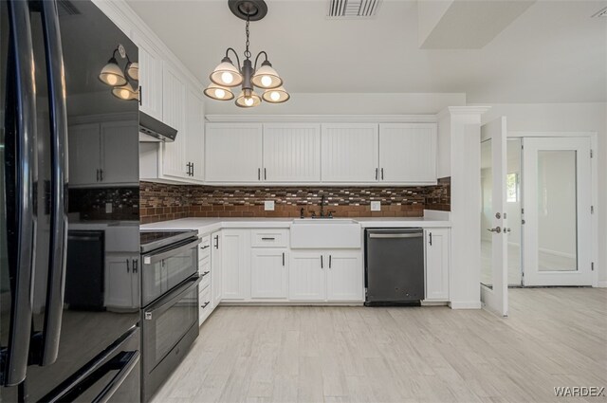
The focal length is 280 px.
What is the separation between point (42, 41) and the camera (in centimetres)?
56

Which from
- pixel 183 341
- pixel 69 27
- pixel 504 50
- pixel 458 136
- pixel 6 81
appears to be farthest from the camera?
pixel 458 136

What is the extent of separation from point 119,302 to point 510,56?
3575mm

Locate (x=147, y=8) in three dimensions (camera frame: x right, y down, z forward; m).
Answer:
(-1.11, -1.38, 2.01)

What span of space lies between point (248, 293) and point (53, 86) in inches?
111

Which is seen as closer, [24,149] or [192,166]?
[24,149]

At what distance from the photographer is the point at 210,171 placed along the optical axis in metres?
3.50

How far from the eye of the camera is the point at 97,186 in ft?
2.68

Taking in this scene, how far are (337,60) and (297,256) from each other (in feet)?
6.72

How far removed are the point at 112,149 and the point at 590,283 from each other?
18.0 feet

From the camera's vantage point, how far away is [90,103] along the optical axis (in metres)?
0.78

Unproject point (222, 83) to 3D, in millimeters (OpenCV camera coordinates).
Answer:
(-535, -777, 1861)

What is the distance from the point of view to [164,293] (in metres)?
1.78

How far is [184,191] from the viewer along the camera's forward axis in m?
3.61

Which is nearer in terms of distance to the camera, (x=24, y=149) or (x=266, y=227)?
(x=24, y=149)

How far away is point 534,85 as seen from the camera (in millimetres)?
3346

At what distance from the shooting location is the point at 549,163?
3.88 metres

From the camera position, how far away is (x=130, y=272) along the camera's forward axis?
40.8 inches

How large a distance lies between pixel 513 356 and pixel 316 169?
2.54m

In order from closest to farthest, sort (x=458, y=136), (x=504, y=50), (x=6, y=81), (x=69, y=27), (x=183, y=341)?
(x=6, y=81) → (x=69, y=27) → (x=183, y=341) → (x=504, y=50) → (x=458, y=136)

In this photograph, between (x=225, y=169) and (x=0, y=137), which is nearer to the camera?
(x=0, y=137)

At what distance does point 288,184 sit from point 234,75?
182cm

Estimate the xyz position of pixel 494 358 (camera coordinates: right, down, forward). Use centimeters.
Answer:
(143, 118, 211)
